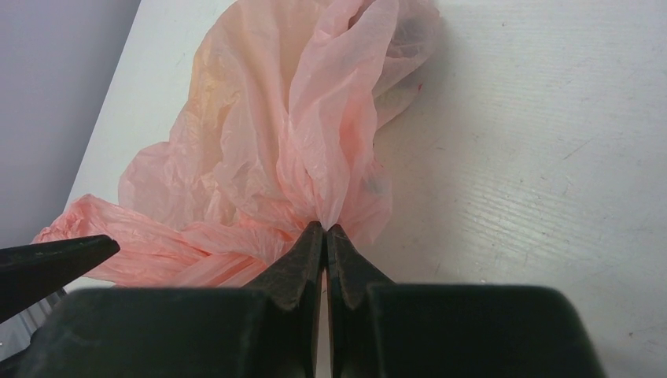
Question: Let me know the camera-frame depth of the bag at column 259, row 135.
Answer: 7.2 inches

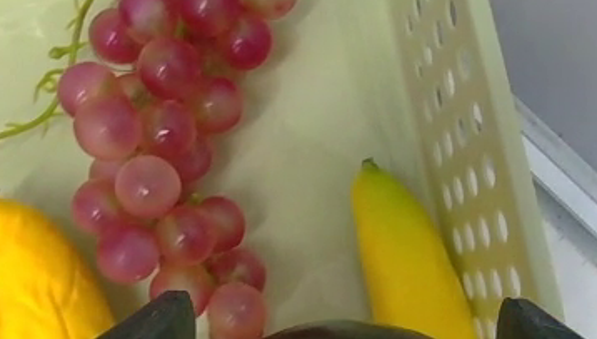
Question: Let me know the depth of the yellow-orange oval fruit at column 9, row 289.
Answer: 8.2 inches

